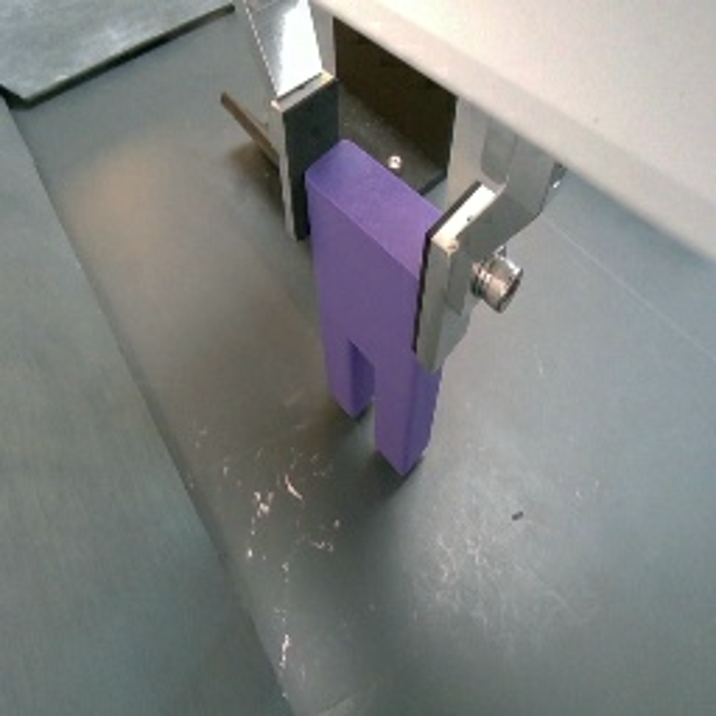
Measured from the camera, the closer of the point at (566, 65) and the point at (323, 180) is the point at (566, 65).
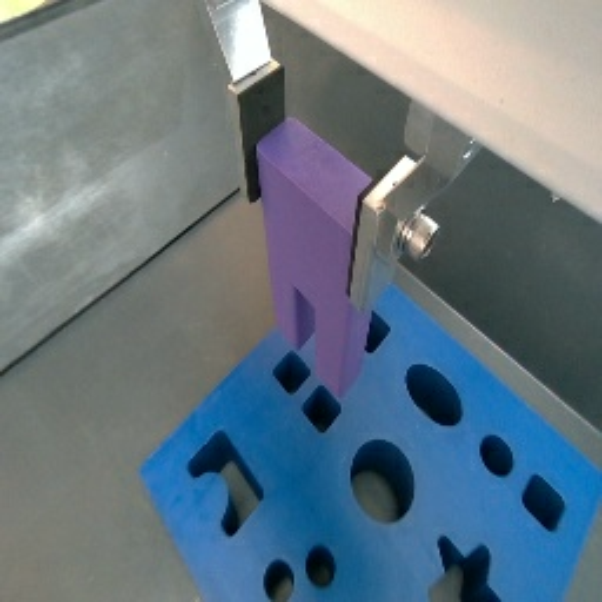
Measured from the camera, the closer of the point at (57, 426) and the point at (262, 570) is the point at (262, 570).
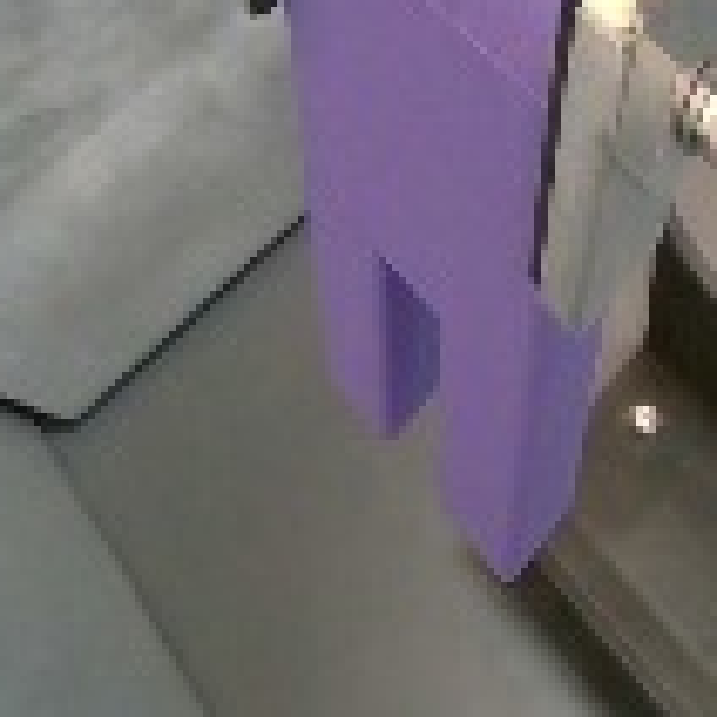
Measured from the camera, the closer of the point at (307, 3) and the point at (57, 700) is the point at (307, 3).
